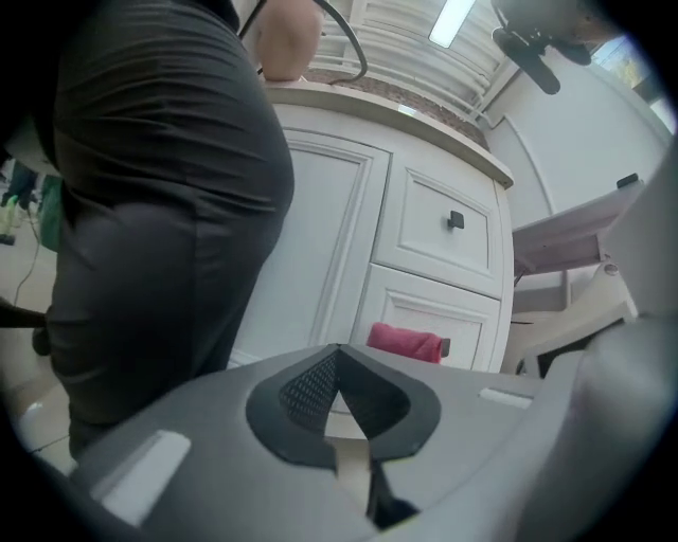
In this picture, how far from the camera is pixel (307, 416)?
Pixel (307, 416) sits about 7.0 cm away.
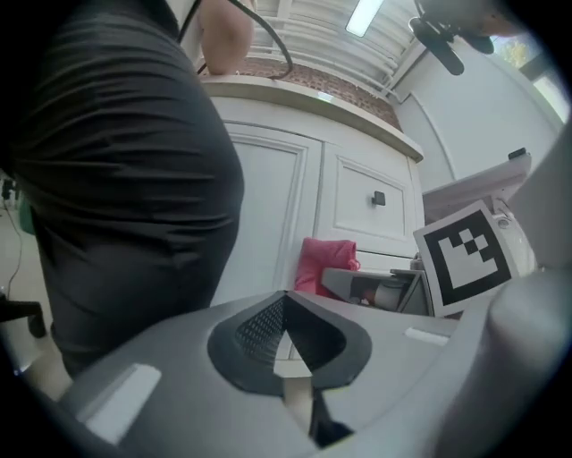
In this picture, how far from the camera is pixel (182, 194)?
Pixel (182, 194) sits about 8.3 cm away.
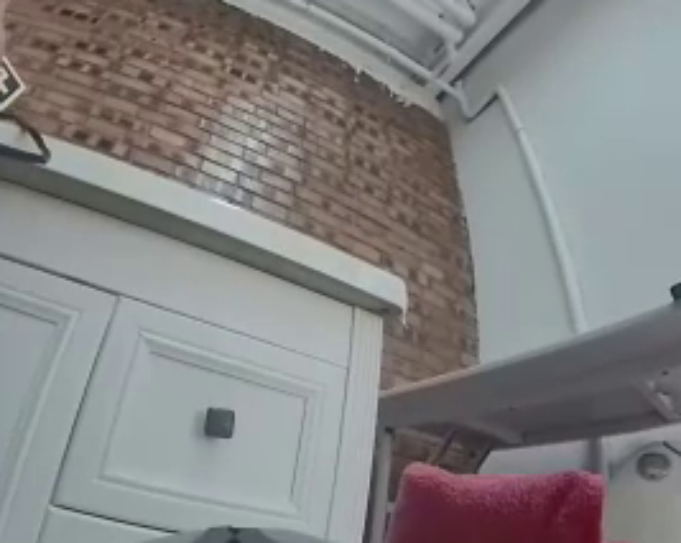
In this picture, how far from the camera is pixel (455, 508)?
Pixel (455, 508) sits about 12.6 cm away.
